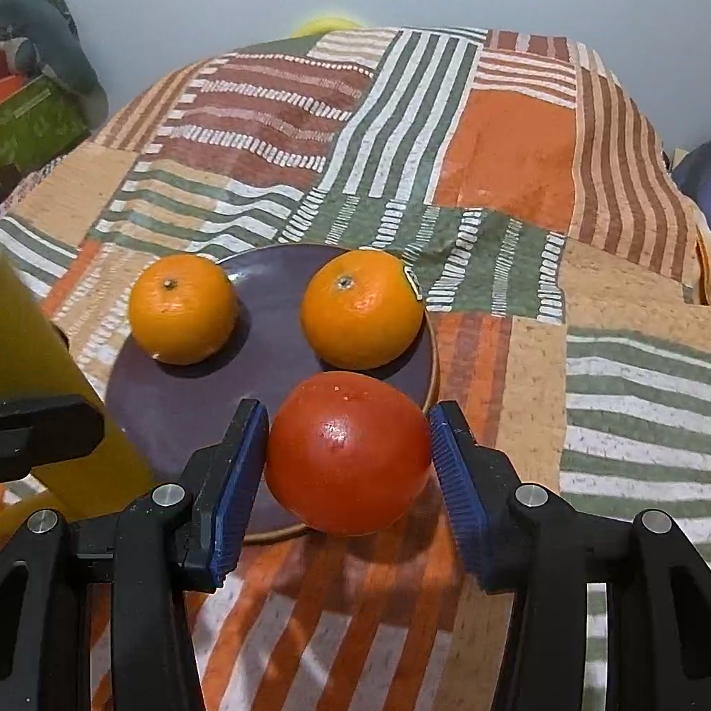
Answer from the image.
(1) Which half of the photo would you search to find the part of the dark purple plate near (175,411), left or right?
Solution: Left.
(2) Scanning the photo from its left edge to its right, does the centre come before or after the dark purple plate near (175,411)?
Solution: After.
